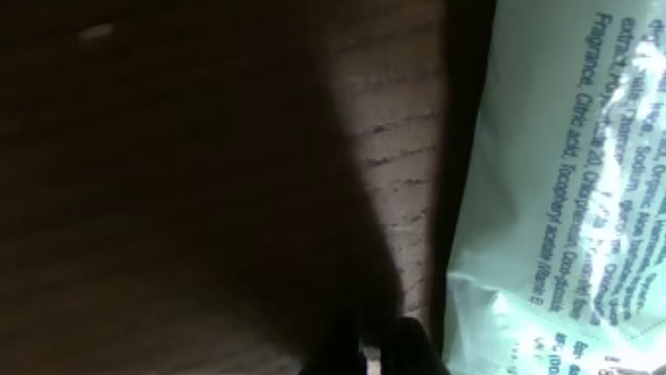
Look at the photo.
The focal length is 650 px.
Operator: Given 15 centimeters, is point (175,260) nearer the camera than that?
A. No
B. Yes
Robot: B.
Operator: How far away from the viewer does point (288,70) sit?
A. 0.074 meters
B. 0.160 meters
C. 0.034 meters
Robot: A.
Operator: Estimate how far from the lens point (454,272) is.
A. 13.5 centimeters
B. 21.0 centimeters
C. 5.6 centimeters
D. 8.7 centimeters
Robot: D.
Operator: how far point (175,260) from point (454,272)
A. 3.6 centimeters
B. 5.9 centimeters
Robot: A.
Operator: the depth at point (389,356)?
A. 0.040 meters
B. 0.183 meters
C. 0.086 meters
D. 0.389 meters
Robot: C.
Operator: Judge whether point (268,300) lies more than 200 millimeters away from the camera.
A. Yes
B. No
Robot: B.
